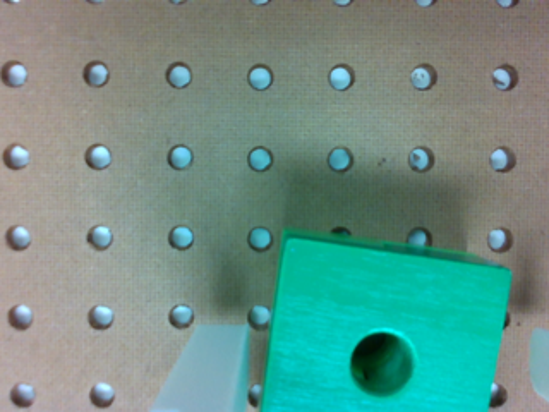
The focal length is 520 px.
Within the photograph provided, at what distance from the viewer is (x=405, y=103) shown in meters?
0.17

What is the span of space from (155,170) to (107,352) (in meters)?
0.06

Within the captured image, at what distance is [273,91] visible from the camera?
0.538ft

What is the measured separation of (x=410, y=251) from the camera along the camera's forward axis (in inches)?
5.69

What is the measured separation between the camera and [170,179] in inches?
6.51

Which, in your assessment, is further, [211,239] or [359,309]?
[211,239]

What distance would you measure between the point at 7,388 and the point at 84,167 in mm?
75

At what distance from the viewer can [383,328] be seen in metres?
0.14

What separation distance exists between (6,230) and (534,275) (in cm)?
16.7

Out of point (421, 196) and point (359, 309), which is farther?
point (421, 196)

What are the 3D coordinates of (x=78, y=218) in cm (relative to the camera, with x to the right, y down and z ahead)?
(-6.2, 0.4, 16.6)

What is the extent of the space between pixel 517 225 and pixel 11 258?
15.9cm

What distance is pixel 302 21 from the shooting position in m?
0.16

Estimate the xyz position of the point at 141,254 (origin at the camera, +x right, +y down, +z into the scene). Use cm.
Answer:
(-4.2, 1.6, 16.7)

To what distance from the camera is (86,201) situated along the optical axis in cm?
16.5

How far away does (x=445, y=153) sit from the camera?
0.544ft

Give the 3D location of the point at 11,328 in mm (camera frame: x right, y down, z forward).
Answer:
(-84, 39, 168)

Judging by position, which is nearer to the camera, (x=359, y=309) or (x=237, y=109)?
(x=359, y=309)

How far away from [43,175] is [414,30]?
0.12 metres

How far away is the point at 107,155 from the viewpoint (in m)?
0.17

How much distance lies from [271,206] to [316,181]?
16 mm
